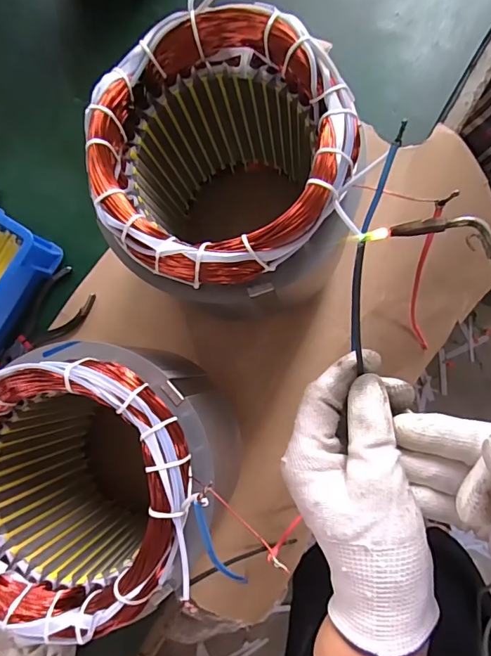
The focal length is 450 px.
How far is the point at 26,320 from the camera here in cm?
40.2

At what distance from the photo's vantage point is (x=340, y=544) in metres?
0.21

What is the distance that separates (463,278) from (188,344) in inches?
10.76

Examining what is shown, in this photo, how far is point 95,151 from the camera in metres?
0.23

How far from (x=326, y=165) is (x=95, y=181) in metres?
0.12

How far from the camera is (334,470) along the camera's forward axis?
0.22 m

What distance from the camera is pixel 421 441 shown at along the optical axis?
0.702 ft

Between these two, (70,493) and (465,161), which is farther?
(465,161)

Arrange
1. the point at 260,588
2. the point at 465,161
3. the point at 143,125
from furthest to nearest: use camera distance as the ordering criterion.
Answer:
the point at 260,588 > the point at 465,161 > the point at 143,125

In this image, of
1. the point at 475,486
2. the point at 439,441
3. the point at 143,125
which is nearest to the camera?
the point at 475,486

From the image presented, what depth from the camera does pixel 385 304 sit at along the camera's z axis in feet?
1.24

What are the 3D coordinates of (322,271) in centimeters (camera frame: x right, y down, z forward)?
(6.0, -4.5, 35.5)

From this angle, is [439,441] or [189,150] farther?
[189,150]

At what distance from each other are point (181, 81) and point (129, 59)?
3.3cm

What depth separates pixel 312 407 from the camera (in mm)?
229

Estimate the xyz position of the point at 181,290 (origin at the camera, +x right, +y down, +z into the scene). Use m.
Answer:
(-0.036, -0.021, 0.253)

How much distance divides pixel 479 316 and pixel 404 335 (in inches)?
31.92

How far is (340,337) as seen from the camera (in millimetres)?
359

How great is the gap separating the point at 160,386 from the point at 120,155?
13.2 cm

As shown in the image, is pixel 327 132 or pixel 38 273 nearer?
pixel 327 132

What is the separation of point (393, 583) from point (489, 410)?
1044mm

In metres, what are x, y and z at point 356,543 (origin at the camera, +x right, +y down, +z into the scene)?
(0.050, 0.097, 0.202)

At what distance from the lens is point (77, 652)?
1.197 ft
